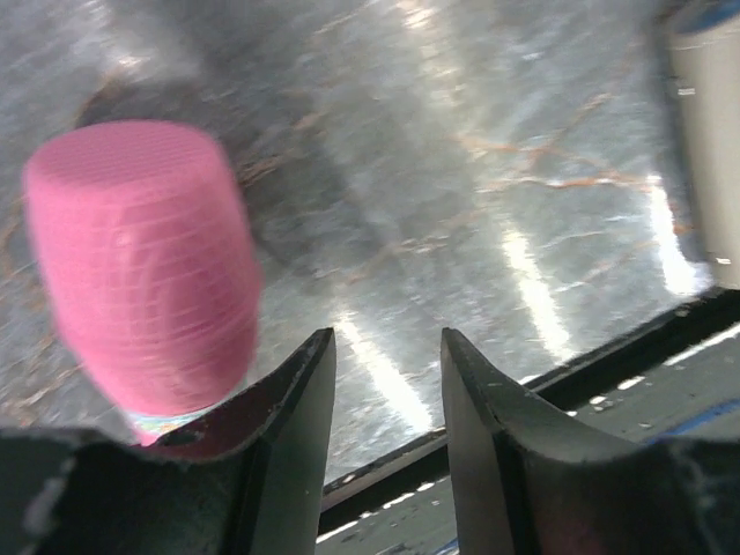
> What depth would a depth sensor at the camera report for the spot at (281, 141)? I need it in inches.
About 5.2 inches
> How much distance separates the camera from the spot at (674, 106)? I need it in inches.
About 5.8 inches
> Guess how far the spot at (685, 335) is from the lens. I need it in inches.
About 8.7 inches
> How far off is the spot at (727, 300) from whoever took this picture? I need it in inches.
About 8.5 inches
